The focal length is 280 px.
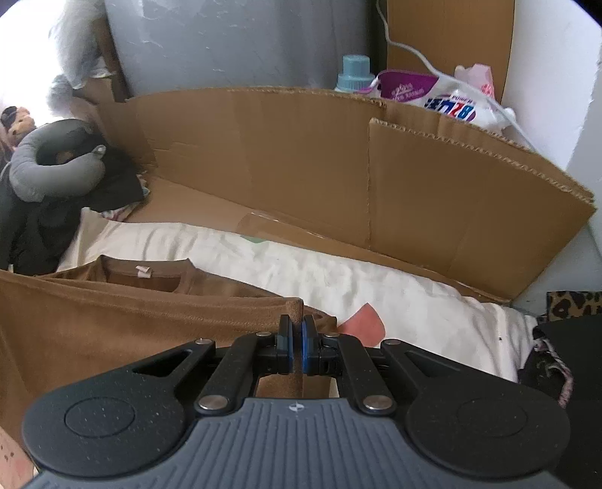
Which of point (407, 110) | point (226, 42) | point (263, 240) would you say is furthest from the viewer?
point (263, 240)

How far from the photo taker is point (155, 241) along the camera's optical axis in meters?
0.441

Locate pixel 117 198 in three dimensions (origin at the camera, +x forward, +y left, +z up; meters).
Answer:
(0.520, 0.407, 0.127)

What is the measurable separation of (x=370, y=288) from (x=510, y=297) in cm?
20.4

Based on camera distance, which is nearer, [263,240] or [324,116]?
[324,116]

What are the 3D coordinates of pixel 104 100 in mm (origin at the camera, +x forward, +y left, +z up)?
(449, 445, 354)

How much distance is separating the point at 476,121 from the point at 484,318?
0.233 metres

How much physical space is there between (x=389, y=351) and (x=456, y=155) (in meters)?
0.203

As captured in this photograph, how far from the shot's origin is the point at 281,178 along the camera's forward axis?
0.388 metres

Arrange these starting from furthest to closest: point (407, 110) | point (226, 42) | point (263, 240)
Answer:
point (263, 240) > point (226, 42) > point (407, 110)

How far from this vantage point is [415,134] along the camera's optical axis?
8.52 inches

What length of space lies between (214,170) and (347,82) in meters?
0.275

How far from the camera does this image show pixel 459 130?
9.00 inches

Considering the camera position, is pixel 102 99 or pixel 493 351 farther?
pixel 102 99

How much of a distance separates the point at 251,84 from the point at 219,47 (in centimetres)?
8.0

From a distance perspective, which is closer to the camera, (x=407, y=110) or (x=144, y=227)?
(x=407, y=110)

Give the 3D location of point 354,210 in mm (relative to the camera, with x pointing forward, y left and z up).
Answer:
(355, -71, 59)

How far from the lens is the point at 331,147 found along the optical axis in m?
0.301

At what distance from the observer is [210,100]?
352mm

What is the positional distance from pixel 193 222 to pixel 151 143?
226 mm

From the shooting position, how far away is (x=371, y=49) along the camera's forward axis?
0.400 metres

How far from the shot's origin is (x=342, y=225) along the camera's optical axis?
0.389 m

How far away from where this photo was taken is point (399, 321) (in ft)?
1.017
